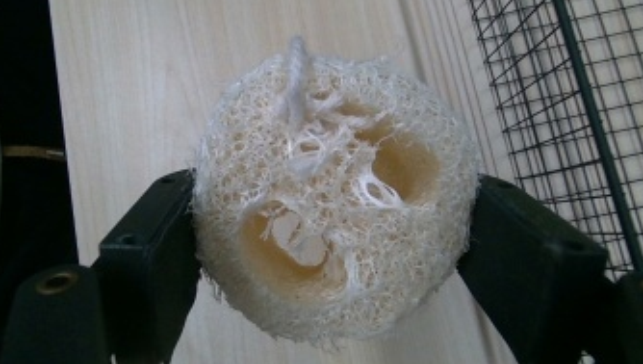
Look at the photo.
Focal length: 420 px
**The round loofah sponge at 334,197 is how far from the camera?**
75 mm

**Camera-to-point 382,126 range?**
78 mm

**what is distance between the round loofah sponge at 334,197 and point 326,151**
8 mm

**Tell me the distance from the camera to point 370,266.**
76 mm

**Where along the depth axis is point 299,2, counting from the camera?**
241 mm

**Looking at this photo, what's the depth of point 414,205?**
79 mm

**Give me the depth of point 326,151.**
74 mm

